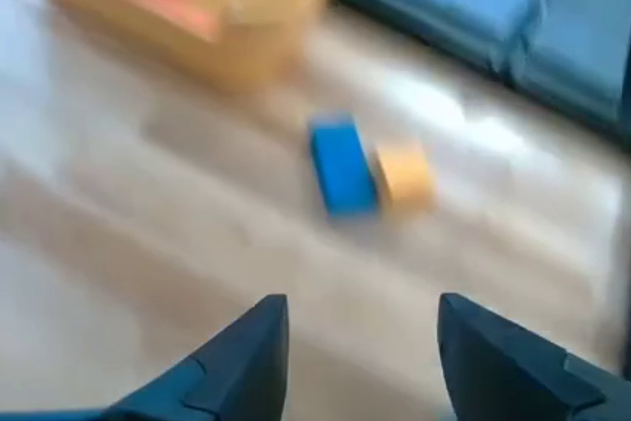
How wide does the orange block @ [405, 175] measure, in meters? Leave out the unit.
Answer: 0.033
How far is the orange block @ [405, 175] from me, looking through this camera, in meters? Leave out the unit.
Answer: 0.285
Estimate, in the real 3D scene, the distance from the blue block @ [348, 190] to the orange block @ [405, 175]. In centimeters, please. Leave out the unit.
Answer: 3.5
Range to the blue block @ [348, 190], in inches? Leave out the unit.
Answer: 11.5
